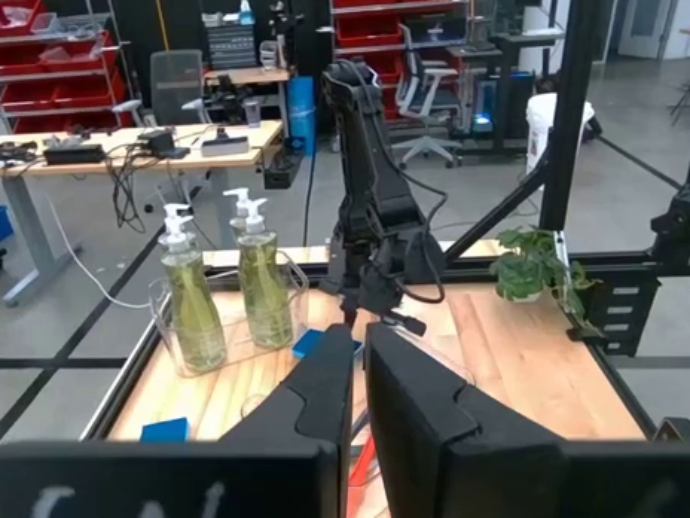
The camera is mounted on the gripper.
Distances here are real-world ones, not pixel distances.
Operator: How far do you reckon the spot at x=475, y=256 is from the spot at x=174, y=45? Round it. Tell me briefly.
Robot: About 4.5 m, straight-line.
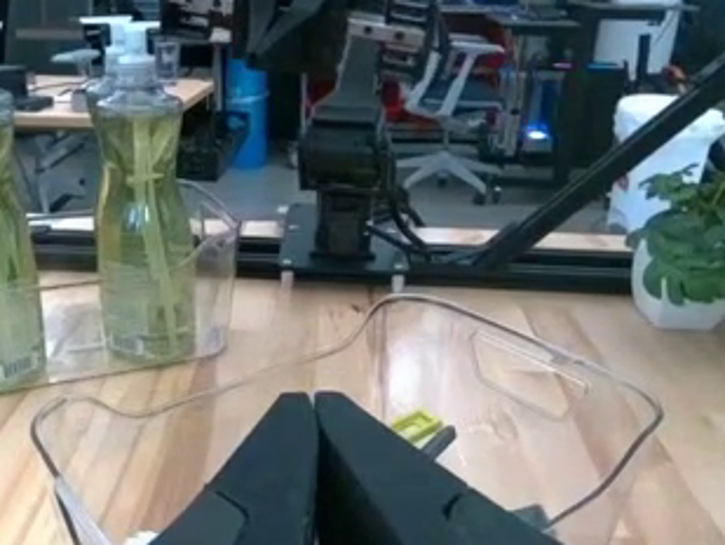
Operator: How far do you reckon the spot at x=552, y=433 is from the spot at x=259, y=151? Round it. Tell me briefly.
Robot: About 3.8 m, straight-line.
